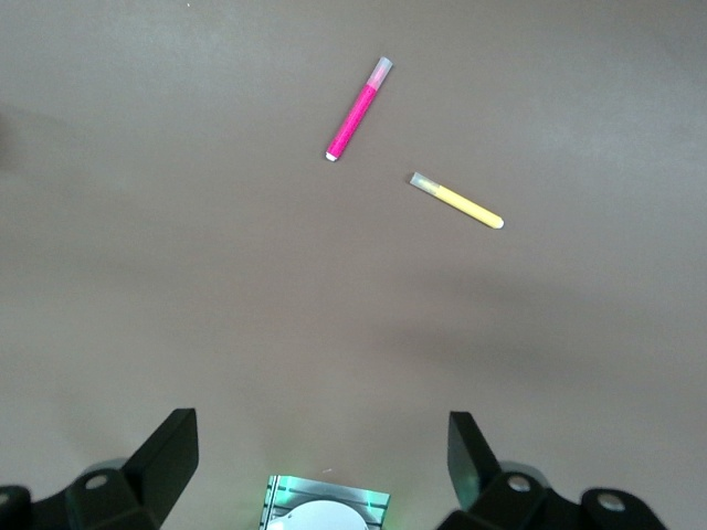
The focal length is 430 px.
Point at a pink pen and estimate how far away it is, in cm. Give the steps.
Pixel: (347, 129)
Edge pixels: (329, 159), (387, 60)
Apparent size = sqrt((387 - 329)**2 + (159 - 60)**2) = 115 px
Real size ~ 13.2 cm
Depth = focal length * real size / apparent size = 430 * 13.2 / 115 = 49.4 cm
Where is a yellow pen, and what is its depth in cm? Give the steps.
Pixel: (418, 181)
Edge pixels: (412, 177), (502, 225)
Apparent size = sqrt((502 - 412)**2 + (225 - 177)**2) = 102 px
Real size ~ 13.4 cm
Depth = focal length * real size / apparent size = 430 * 13.4 / 102 = 56.5 cm
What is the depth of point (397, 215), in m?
0.555
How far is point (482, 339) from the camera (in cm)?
60.2
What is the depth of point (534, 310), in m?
0.591
